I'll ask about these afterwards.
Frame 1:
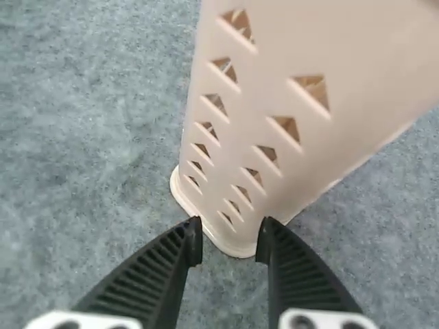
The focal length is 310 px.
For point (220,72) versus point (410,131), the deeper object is point (410,131).
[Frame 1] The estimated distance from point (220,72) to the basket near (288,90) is 26 millimeters.
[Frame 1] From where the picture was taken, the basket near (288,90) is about 82 millimeters away.
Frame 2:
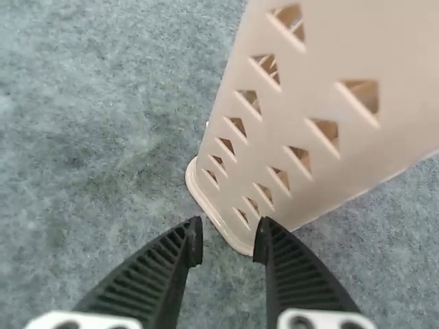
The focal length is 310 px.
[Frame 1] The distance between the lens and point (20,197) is 157 millimeters.
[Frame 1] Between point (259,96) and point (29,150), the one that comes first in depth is point (259,96).
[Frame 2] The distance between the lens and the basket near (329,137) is 91 millimeters.
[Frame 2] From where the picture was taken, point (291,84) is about 90 millimeters away.
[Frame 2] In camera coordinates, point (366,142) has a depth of 81 millimeters.
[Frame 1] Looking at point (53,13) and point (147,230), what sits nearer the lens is point (147,230).
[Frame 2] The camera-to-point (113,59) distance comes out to 202 millimeters.
